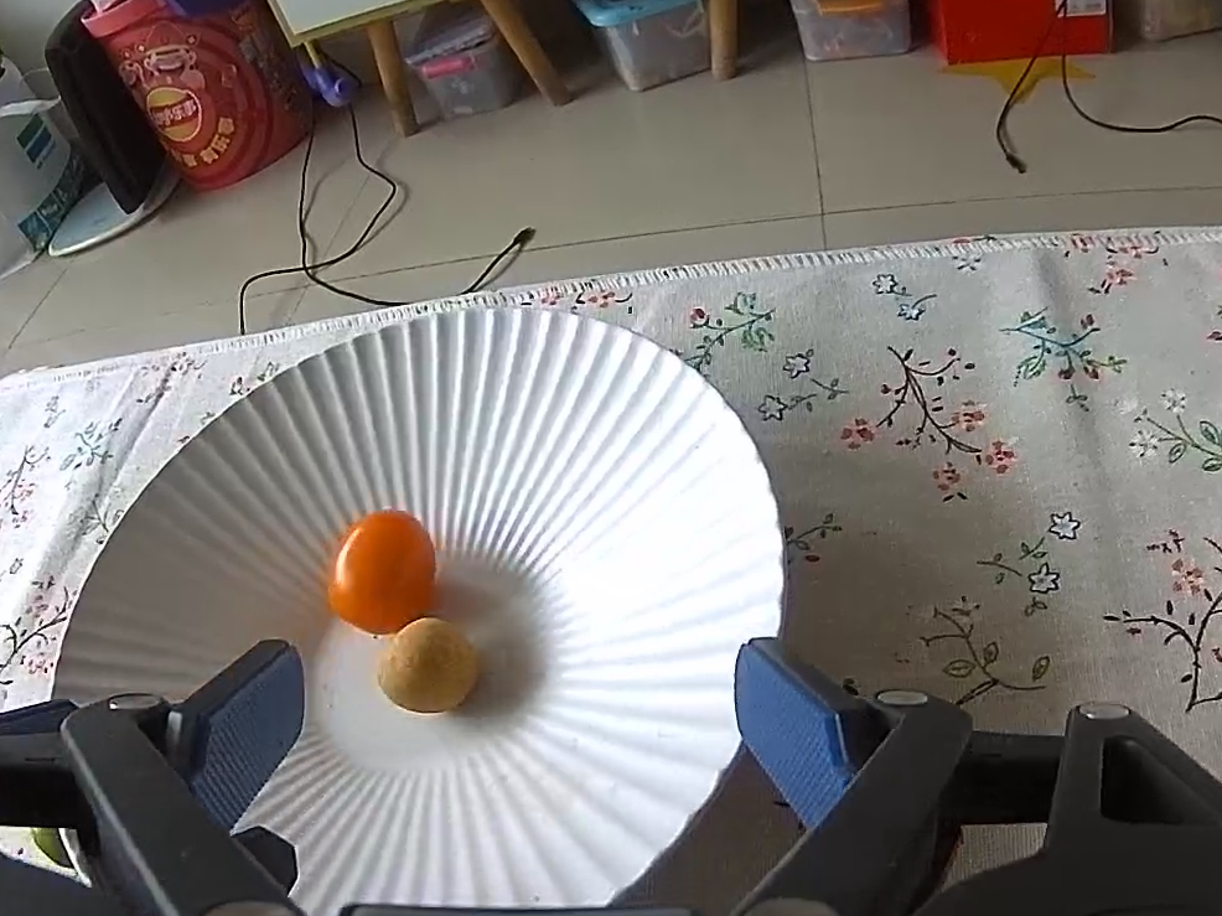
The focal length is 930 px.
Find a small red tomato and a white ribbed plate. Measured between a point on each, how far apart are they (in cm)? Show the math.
Small red tomato: pixel (384, 569), depth ≈ 24.8 cm
White ribbed plate: pixel (590, 496), depth ≈ 25.3 cm
Offset across the image ≈ 5.9 cm
Depth offset = 25.3 - 24.8 = 0.5 cm
Total distance = sqrt(offset across the image^2 + depth offset^2) = sqrt(5.9^2 + 0.5^2) = 5.9 cm
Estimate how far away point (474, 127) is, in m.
1.188
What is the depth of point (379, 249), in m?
1.061
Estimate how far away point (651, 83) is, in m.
1.111
